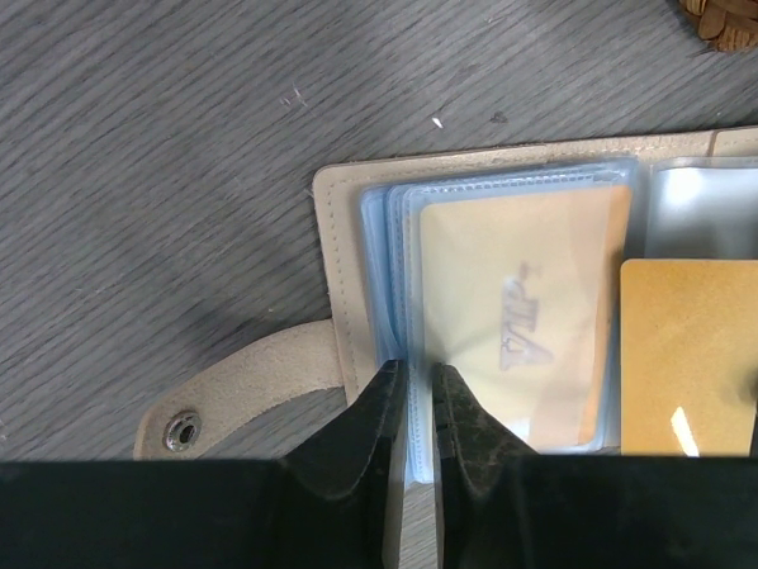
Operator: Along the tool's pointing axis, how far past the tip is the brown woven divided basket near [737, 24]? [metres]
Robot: 0.045 metres
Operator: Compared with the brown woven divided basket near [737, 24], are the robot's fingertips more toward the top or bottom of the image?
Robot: bottom
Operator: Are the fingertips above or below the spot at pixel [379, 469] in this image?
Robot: above
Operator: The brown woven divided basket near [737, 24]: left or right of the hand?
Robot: right
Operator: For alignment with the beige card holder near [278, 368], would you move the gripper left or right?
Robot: left
